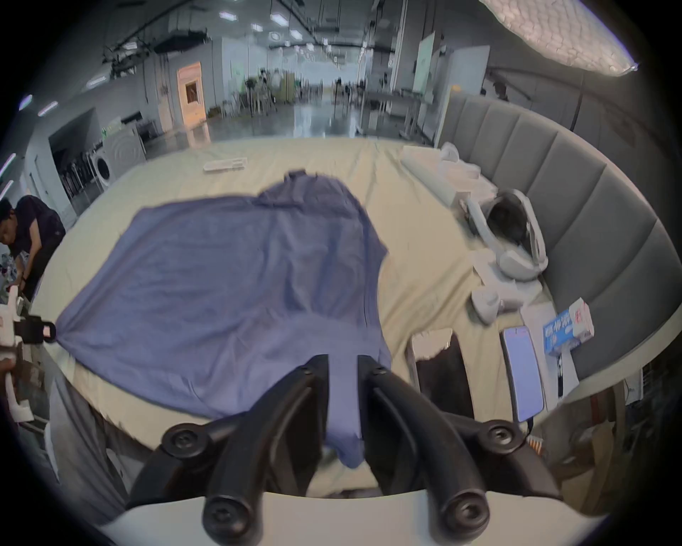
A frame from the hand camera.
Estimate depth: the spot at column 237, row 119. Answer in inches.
I'd estimate 147.2 in.
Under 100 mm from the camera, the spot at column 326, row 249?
no
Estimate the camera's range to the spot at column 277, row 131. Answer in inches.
Around 107.9 in.
